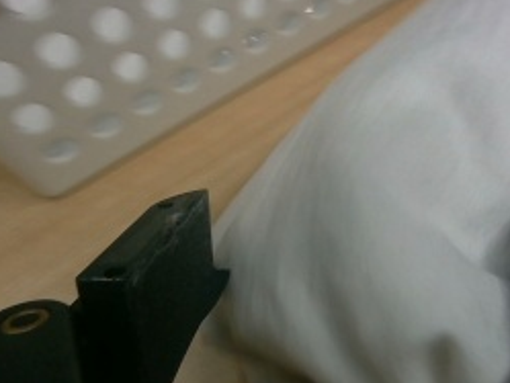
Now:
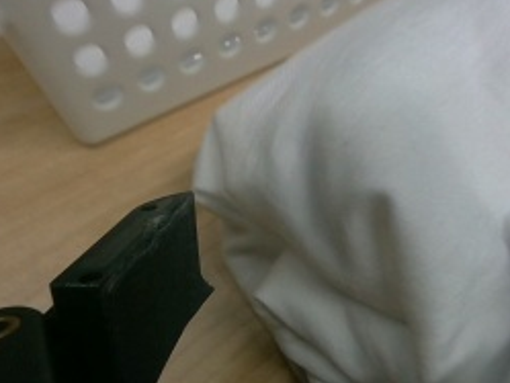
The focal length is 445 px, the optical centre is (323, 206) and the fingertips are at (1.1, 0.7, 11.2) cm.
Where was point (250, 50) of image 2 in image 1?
[209, 81]
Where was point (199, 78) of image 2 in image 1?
[157, 117]
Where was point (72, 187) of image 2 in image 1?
[37, 243]
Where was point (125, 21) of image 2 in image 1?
[64, 73]
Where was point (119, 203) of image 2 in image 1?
[85, 256]
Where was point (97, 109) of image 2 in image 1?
[51, 163]
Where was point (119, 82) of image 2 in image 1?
[69, 135]
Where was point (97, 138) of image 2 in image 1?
[57, 190]
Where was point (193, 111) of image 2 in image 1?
[157, 152]
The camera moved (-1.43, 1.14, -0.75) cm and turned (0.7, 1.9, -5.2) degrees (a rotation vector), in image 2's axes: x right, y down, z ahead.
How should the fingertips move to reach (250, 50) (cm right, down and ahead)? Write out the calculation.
Same point in image 1: (209, 81)
Lens distortion: small
Without the rotation = (209, 81) rotated by (-0.7, -1.9, 5.2) degrees = (205, 75)
Disparity in x = 205 − 250 = -45 px
Pixels from centre = 205 − 323 = -118 px
Depth = (focal length × move right − pixels from centre × move ahead) / disparity = (445 × (-1.43) − (-118) × (-0.75)) / (-45) = (-636.35 − 88.5) / (-45) = -724.85 / (-45) = 16.1 cm
Right of the camera = (x − centre x) × depth / focal length = (250 − 323) × 16.1 / 445 = -2.6 cm
Down from the camera = (y − centre y) × depth / focal length = (50 − 206) × 16.1 / 445 = -5.6 cm
From the fingertips = (right, down, depth) − fingertips = (-2.6, -5.6, 16.1) − (1.1, 0.7, 11.2) = (-3.7, -6.3, 4.9) cm
If I closed now, would that point be between the fingertips? no
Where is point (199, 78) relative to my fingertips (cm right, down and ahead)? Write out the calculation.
Same point in image 1: (157, 117)
Lens distortion: small
Without the rotation = (157, 117) rotated by (-0.7, -1.9, 5.2) degrees = (149, 106)
Disparity in x = 149 − 199 = -50 px
Pixels from centre = 149 − 323 = -174 px
Depth = (focal length × move right − pixels from centre × move ahead) / disparity = (445 × (-1.43) − (-174) × (-0.75)) / (-50) = (-636.35 − 130.5) / (-50) = -766.85 / (-50) = 15.3 cm
Right of the camera = (x − centre x) × depth / focal length = (199 − 323) × 15.3 / 445 = -4.3 cm
Down from the camera = (y − centre y) × depth / focal length = (78 − 206) × 15.3 / 445 = -4.4 cm
From the fingertips = (right, down, depth) − fingertips = (-4.3, -4.4, 15.3) − (1.1, 0.7, 11.2) = (-5.4, -5.1, 4.1) cm
If I closed now, would that point be between the fingertips? no
